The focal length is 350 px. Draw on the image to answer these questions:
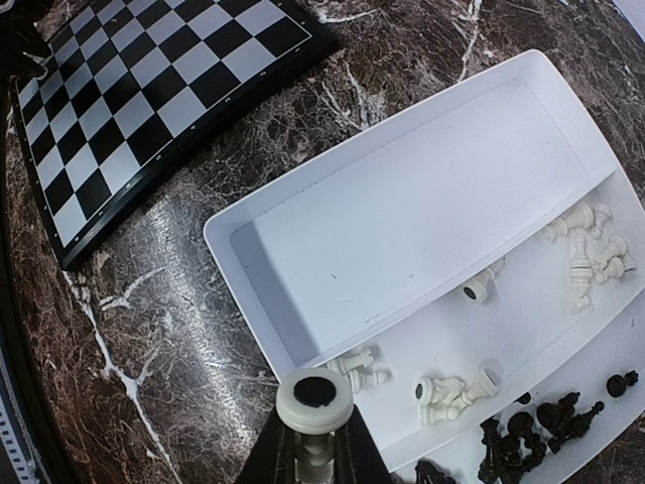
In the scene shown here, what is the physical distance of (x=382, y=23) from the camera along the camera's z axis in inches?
9.43

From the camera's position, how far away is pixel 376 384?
0.20 metres

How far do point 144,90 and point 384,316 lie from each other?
249mm

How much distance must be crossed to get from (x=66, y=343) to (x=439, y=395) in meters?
0.30

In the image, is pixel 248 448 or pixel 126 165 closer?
pixel 248 448

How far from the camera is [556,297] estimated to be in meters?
0.20

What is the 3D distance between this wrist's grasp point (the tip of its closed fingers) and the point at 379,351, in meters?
0.12

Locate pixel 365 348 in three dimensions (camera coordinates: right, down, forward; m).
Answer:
(0.032, 0.066, 0.207)

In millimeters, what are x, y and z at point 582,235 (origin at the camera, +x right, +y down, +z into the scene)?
(190, -5, 193)

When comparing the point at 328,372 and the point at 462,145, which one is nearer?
the point at 328,372

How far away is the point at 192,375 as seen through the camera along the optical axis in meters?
0.22

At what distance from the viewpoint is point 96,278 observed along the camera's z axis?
0.24 m

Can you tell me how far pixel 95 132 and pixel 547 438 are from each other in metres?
0.42

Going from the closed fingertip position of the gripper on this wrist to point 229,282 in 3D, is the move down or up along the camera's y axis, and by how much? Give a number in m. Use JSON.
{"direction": "up", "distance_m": 0.029}

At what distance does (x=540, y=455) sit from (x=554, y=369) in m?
0.07

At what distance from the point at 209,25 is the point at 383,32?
143mm

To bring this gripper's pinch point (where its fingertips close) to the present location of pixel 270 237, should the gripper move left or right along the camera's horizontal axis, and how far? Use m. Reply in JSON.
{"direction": "left", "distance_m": 0.028}

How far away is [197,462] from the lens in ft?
0.70

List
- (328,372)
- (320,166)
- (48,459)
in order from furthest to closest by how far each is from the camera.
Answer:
(48,459), (320,166), (328,372)

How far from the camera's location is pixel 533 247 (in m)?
0.20

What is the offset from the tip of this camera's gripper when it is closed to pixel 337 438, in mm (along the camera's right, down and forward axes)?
(5, -5, -20)

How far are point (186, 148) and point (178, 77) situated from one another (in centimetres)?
6.5

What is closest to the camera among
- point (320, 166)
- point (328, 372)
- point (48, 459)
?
point (328, 372)

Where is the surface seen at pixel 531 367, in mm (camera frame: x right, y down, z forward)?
(142, 81, 184)

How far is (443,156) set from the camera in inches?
8.54

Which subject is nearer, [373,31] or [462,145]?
[462,145]

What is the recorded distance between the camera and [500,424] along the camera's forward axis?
187 millimetres
